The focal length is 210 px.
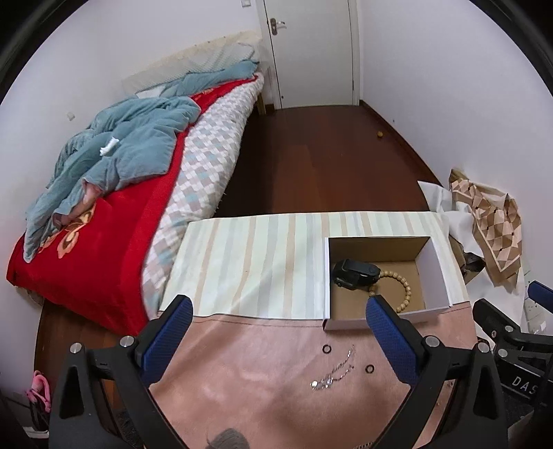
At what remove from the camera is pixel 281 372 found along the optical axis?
254mm

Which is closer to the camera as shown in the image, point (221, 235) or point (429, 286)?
point (429, 286)

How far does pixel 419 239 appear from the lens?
0.281 meters

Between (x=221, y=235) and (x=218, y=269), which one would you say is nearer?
(x=218, y=269)

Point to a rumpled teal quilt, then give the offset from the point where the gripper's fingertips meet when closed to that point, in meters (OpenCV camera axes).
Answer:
(121, 148), offset (-0.522, -0.322, 0.388)

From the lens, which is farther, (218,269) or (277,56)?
(277,56)

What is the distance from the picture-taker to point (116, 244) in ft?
1.200

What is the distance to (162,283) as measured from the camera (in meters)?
0.356

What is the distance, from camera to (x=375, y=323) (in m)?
0.092

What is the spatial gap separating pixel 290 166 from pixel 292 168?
0.081ft

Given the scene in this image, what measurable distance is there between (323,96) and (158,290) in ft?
7.598

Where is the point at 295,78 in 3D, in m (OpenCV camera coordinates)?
(0.179, -1.583, 1.722)

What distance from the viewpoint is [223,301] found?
13.07 inches

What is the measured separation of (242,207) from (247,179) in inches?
9.72

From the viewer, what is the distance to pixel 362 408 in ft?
0.663

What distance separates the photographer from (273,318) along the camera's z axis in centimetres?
30.7

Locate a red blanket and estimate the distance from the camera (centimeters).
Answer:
(103, 241), 37.6 centimeters

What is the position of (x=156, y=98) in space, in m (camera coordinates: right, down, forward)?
(-0.586, -0.651, 0.737)

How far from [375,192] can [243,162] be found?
88.1cm
